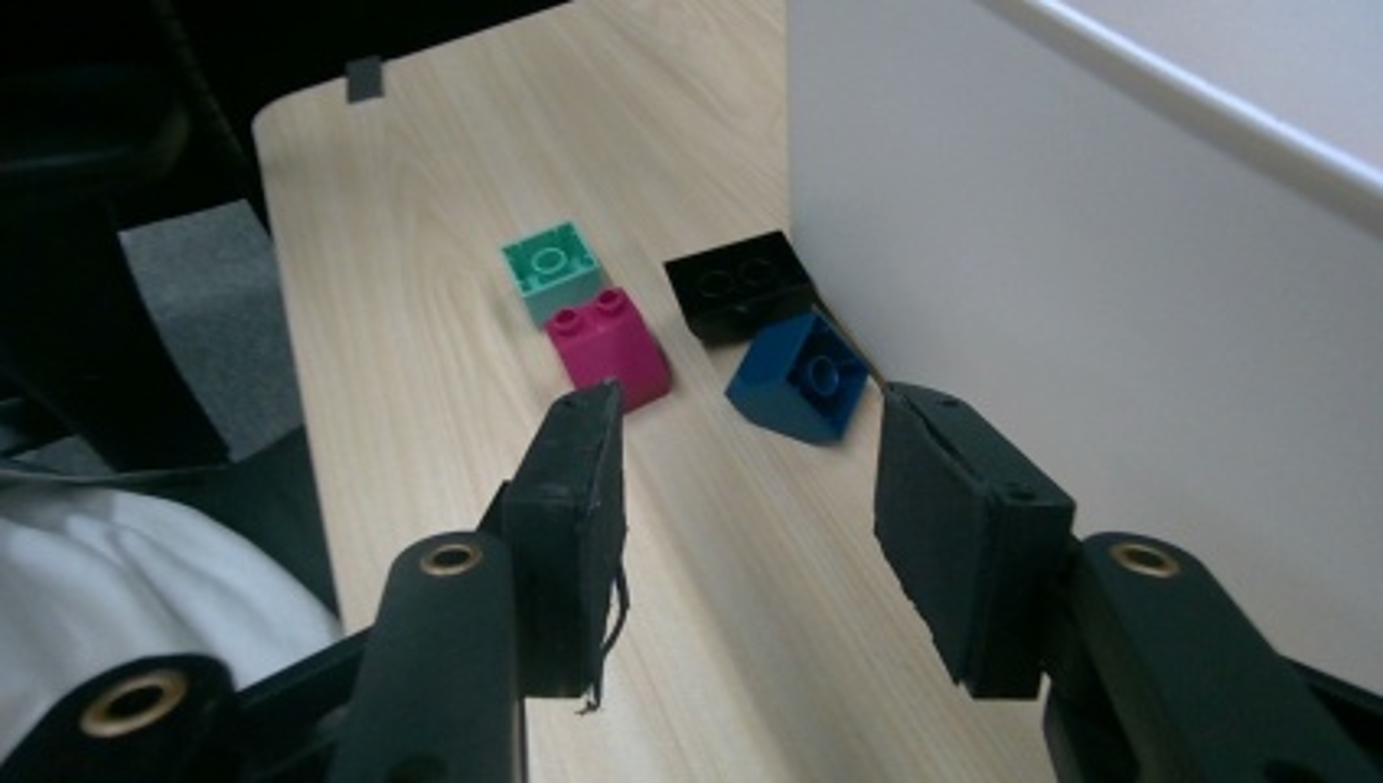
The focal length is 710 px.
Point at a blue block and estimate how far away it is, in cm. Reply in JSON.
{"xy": [794, 389], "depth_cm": 22.1}
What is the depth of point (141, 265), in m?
1.338
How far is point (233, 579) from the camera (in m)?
0.264
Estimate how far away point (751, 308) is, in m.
0.252
